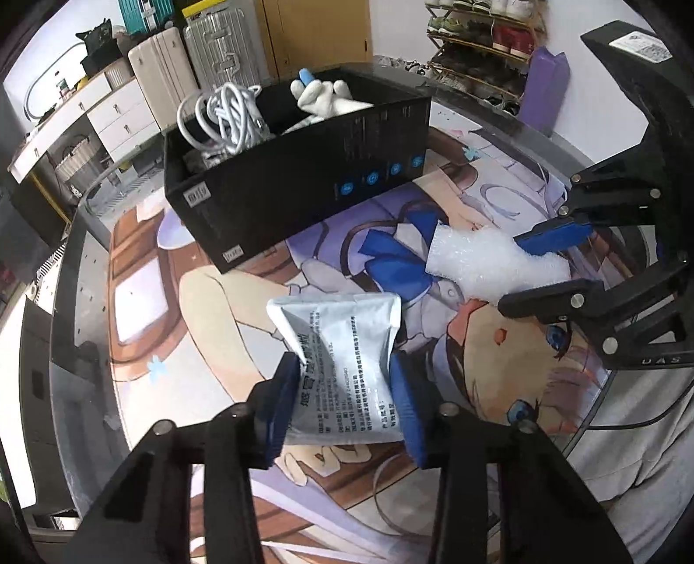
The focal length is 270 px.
distance from the printed mat at pixel <194, 304> to the silver foil pouch at pixel <347, 348> in inches?
4.3 in
What's the range from the camera to the surface at <318, 238> in inches?
7.0 in
Compare the depth of the black box at pixel <303, 185> and the white plush toy at pixel <325, 94>. Which is farther?
the white plush toy
how far away is the foam at pixel <486, 265> from the camera in this shot
Answer in inches.
5.2 in
How far away from the viewer does the surface at <234, 201> sit in inches?
5.3 in
Estimate how far the foam at pixel <486, 265> lies from the surface at <318, 238> in the physical scene. Answer in inches.
4.2 in
Can you tell how far the printed mat at pixel <194, 304> is from the camera in inches?
6.2 in
please estimate depth for the silver foil pouch at pixel <347, 348>
Answer in inches.
5.0 in
